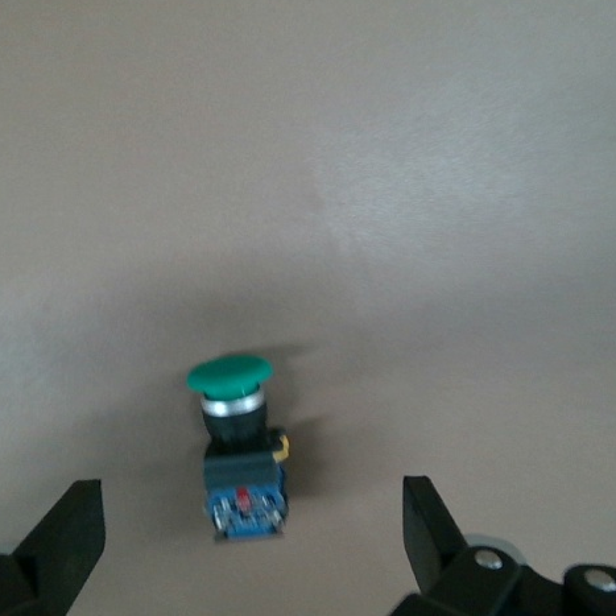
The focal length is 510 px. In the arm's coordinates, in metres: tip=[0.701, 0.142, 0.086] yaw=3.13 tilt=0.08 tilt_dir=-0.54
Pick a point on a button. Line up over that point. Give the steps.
Button: at (239, 446)
Where the gripper would land: (275, 409)
Gap right in the picture ≈ -0.016 m
Gap up in the picture ≈ -0.012 m
Picture right, in the arm's axes = (cos(yaw), sin(yaw)) = (cos(3.13), sin(3.13)) = (-1.000, 0.012)
Picture up, in the arm's axes = (-sin(yaw), cos(yaw)) = (-0.012, -1.000)
Move = gap right * picture right + gap up * picture up = -0.016 * (-1.000, 0.012) + (-0.012) * (-0.012, -1.000) = (0.016, 0.012) m
New position = tip + move = (0.701, 0.142) + (0.016, 0.012) = (0.717, 0.154) m
Distance to move = sqrt(0.016^2 + 0.012^2) = 0.02000 m
Lined up before the move (within 0.02 m)? 0.02000 >= 0.02, so no
